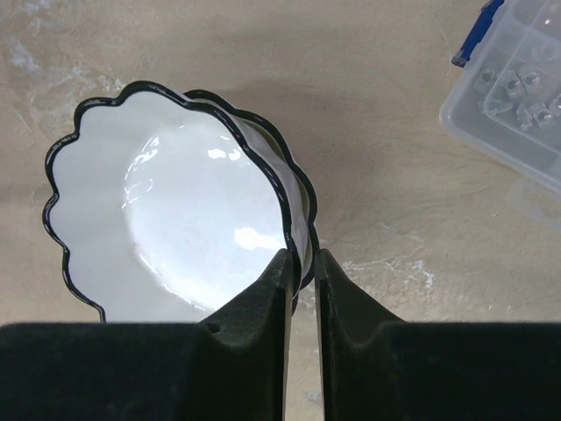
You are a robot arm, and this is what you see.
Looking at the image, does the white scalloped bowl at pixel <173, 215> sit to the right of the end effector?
No
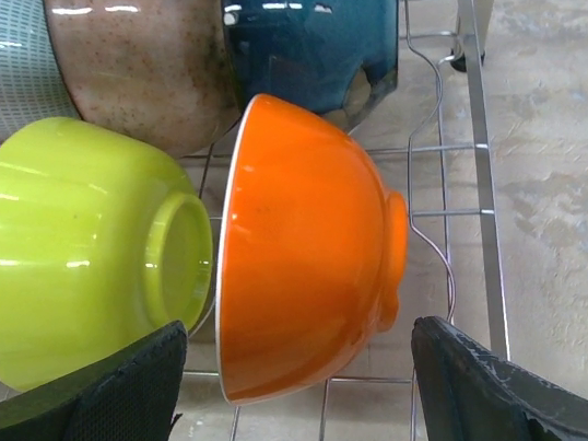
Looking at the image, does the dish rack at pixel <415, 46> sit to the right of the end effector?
Yes
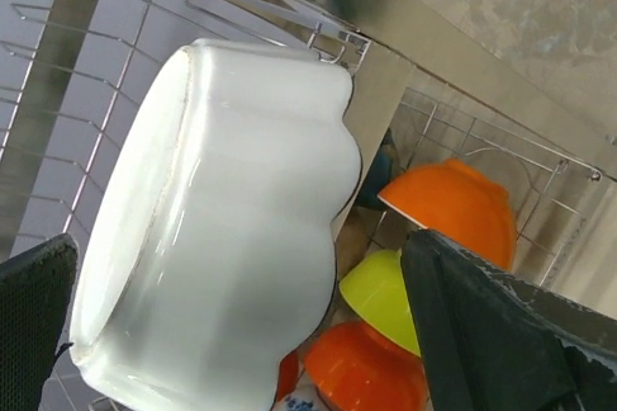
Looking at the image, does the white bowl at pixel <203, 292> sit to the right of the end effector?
No
